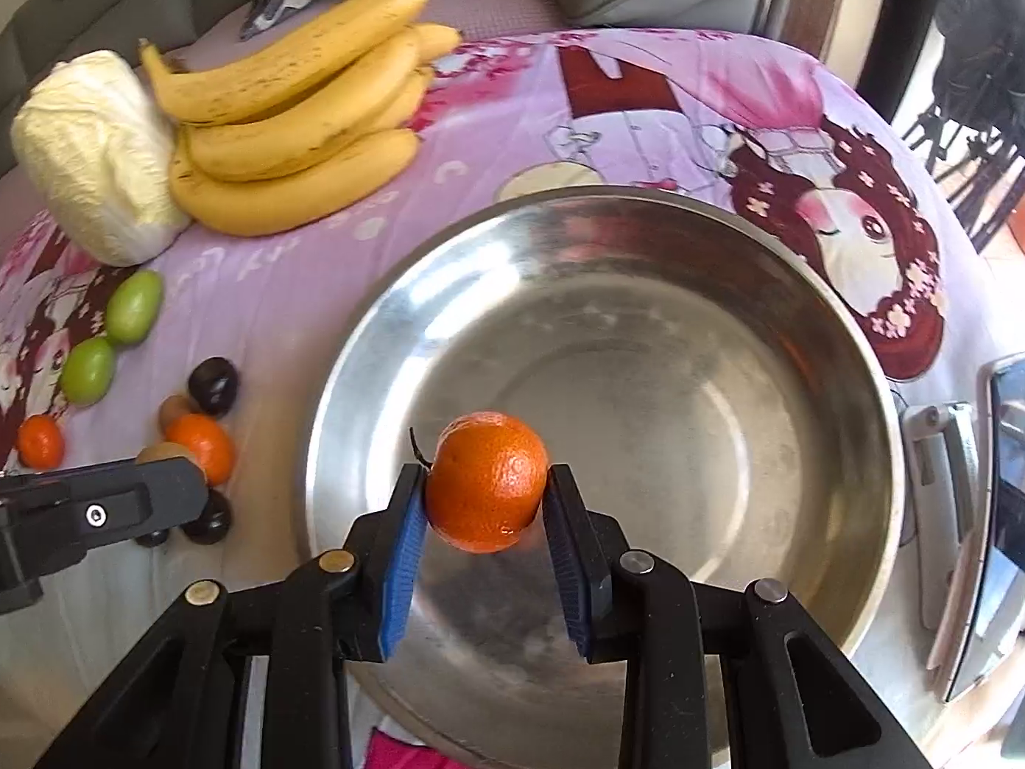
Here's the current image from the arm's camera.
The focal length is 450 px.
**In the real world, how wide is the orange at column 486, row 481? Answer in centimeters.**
About 2.8 centimeters.

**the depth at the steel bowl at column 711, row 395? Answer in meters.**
About 0.177 meters.

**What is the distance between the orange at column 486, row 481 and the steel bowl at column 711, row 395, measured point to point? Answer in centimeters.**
About 12.3 centimeters.

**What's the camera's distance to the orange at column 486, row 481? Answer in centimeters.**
About 10.4 centimeters.

